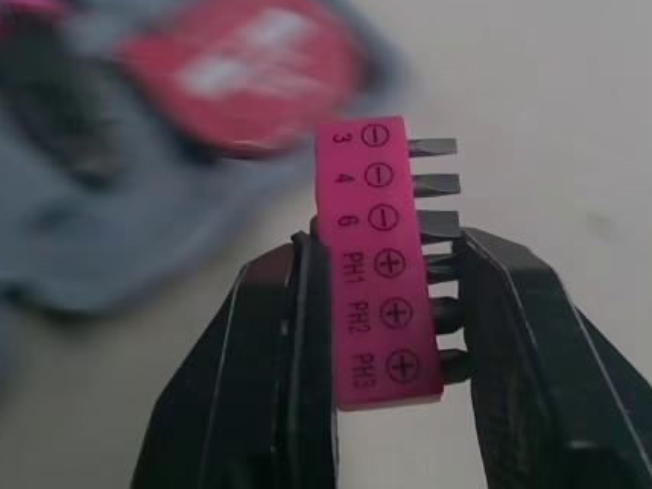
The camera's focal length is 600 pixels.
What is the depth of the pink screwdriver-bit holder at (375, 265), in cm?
9.8
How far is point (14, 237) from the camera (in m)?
0.153
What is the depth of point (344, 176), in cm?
9.8
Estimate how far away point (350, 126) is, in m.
0.102
